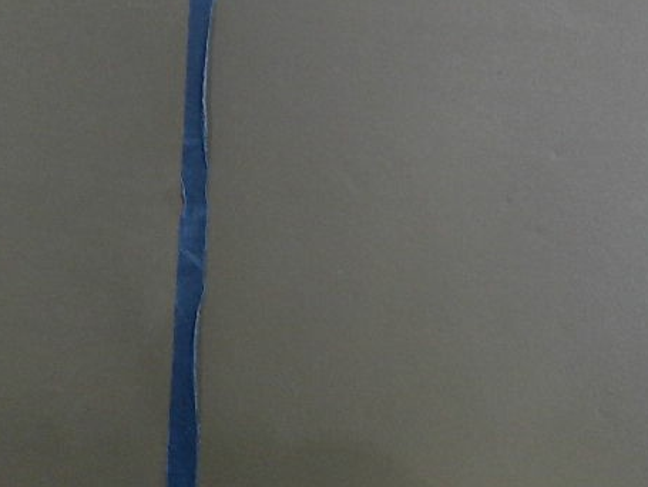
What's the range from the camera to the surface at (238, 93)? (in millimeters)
about 255 mm
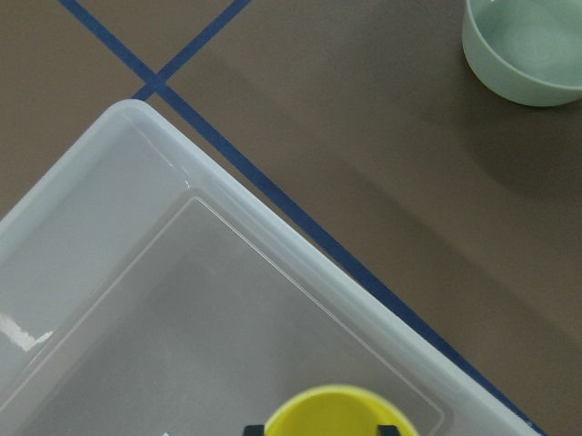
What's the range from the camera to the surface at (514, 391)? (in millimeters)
about 247 mm
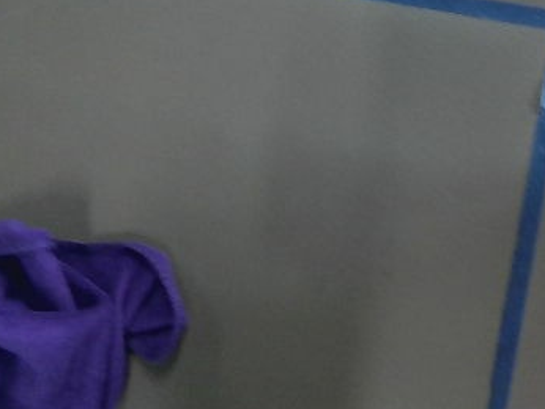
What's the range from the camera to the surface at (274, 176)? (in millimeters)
about 367 mm
